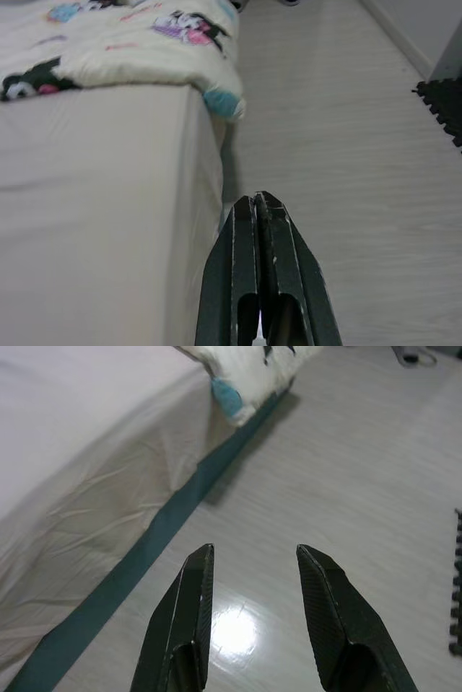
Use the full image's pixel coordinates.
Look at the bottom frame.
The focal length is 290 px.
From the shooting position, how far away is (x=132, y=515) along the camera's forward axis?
0.598m

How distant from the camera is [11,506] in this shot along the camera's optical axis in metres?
0.397

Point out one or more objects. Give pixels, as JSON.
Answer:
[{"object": "pale floor", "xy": [346, 490]}]

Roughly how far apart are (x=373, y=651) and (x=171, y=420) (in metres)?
0.568

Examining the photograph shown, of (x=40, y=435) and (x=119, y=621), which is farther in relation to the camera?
(x=119, y=621)

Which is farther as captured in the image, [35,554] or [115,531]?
[115,531]

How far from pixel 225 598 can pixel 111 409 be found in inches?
21.25

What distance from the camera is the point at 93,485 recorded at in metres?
0.475

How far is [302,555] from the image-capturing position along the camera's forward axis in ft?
0.354

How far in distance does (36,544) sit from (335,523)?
83.0cm

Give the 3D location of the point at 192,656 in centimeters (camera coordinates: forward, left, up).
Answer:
(7.0, 0.9, -3.3)

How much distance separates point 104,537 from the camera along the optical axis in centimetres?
54.8

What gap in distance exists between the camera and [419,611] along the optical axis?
33.20 inches

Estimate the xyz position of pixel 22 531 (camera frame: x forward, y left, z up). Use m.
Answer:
(0.402, 0.286, -0.020)

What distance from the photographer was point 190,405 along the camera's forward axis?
1.976 feet

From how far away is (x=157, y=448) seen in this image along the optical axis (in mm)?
566

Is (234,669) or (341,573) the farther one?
(234,669)

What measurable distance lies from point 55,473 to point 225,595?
20.90 inches
